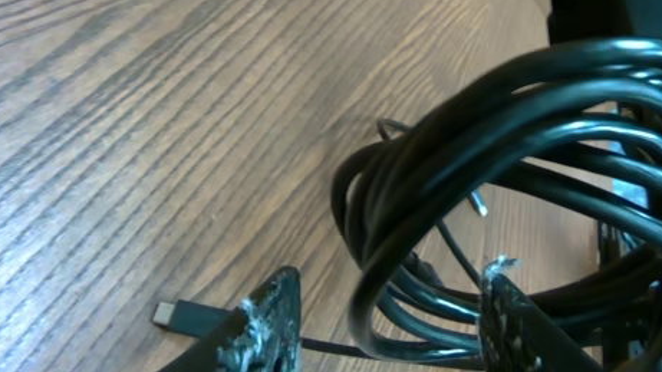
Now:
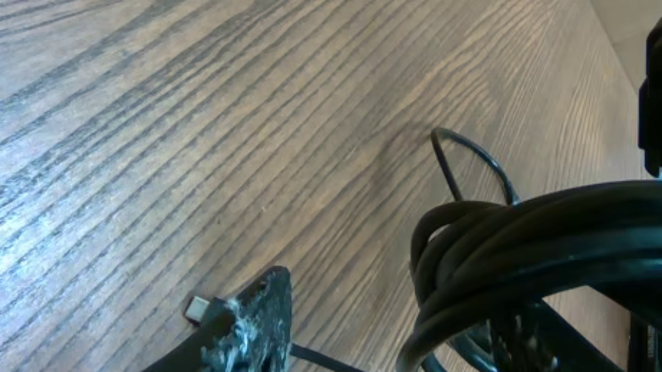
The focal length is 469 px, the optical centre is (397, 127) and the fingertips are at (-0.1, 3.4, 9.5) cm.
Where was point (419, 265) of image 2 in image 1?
[347, 224]
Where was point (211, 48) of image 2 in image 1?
[144, 68]
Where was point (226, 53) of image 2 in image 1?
[159, 72]
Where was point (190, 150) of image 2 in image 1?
[131, 167]
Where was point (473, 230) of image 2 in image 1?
[381, 167]
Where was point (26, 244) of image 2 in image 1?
out of view
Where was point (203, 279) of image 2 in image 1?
[157, 291]
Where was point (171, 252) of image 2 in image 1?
[121, 267]
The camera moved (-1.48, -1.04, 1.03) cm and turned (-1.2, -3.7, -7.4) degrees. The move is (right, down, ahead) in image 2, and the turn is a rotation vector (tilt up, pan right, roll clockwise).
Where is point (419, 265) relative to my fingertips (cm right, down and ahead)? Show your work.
In image 1: (347, 224)
Lens distortion: small
Corrected for the turn = (347, 224) rotated by (1.2, 3.7, 7.4) degrees = (366, 208)
Disparity in y = 208 − 265 = -57 px
Pixels from centre = 208 − 127 = 81 px
Depth = (focal length × move down − pixels from centre × move ahead) ÷ disparity = (469 × (-1.04) − 81 × 1.03) ÷ (-57) = (-487.76 − 83.43) ÷ (-57) = -571.19 ÷ (-57) = 10.0 cm
Right of the camera = (x − centre x) × depth ÷ focal length = (419 − 397) × 10.0 ÷ 469 = 0.5 cm
Down from the camera = (y − centre y) × depth ÷ focal length = (265 − 127) × 10.0 ÷ 469 = 2.9 cm
Offset = (right, down, depth) − fingertips = (0.5, 2.9, 10.0) − (-0.1, 3.4, 9.5) = (0.6, -0.5, 0.5) cm
Between the fingers? maybe
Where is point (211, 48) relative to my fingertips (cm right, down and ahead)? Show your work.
In image 1: (144, 68)
Lens distortion: small, but the shift is too small to rely on once the turn is undone
Depth ≈ 22.1 cm
Right of the camera = (x − centre x) × depth ÷ focal length = (211 − 397) × 22.1 ÷ 469 = -8.8 cm
Down from the camera = (y − centre y) × depth ÷ focal length = (48 − 127) × 22.1 ÷ 469 = -3.7 cm
Offset = (right, down, depth) − fingertips = (-8.8, -3.7, 22.1) − (-0.1, 3.4, 9.5) = (-8.7, -7.1, 12.6) cm
Between the fingers? no
